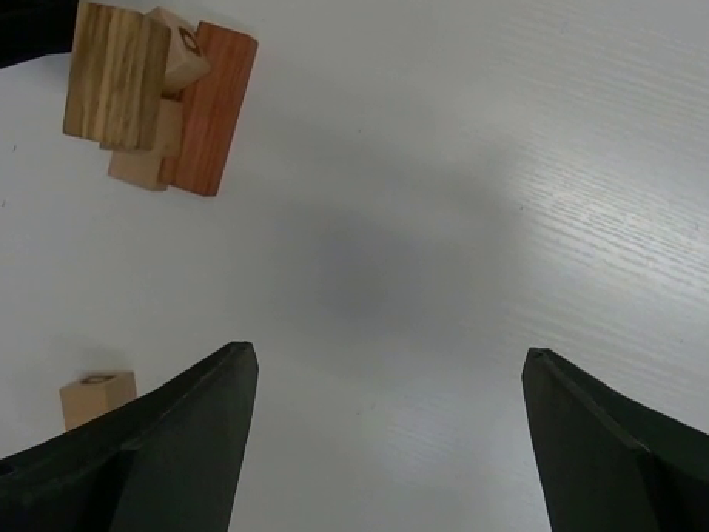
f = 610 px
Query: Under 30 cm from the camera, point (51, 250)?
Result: No
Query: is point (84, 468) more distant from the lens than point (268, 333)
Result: No
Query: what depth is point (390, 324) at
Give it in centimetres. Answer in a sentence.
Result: Point (390, 324) sits 33.9 cm from the camera.
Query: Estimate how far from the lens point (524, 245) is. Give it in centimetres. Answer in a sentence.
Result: Relative to the camera, point (524, 245) sits at a depth of 31.8 cm.
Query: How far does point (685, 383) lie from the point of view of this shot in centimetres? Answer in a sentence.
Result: Point (685, 383) sits 30.9 cm from the camera.
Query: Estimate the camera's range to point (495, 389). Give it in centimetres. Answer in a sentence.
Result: Point (495, 389) sits 33.2 cm from the camera.
